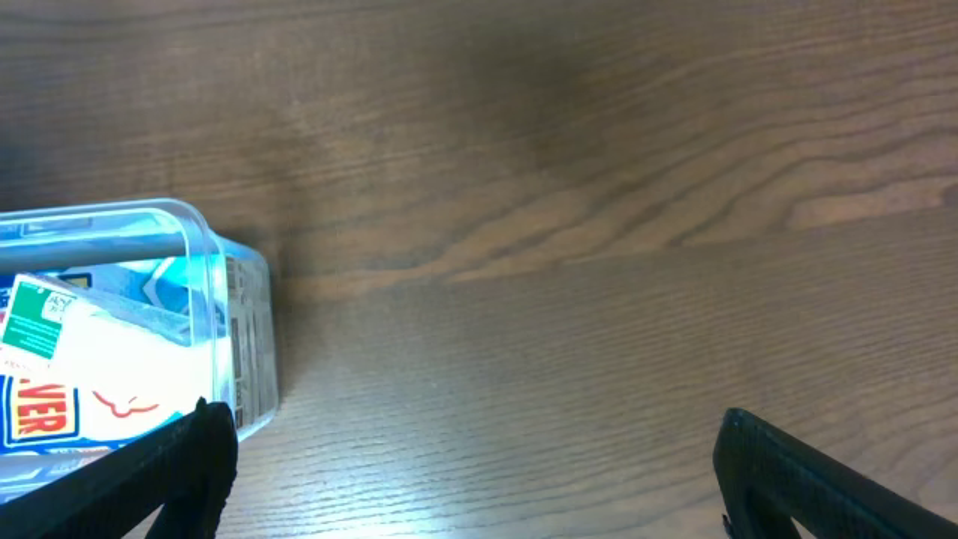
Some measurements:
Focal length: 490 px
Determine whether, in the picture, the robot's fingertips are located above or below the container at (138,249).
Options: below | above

below

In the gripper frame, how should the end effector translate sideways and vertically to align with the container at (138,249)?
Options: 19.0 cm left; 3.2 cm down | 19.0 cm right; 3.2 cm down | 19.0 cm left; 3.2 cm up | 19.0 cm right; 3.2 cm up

19.0 cm left; 3.2 cm down

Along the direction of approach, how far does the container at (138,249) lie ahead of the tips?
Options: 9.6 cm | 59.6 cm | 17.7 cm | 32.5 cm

17.7 cm

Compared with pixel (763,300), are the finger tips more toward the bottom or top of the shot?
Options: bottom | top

bottom

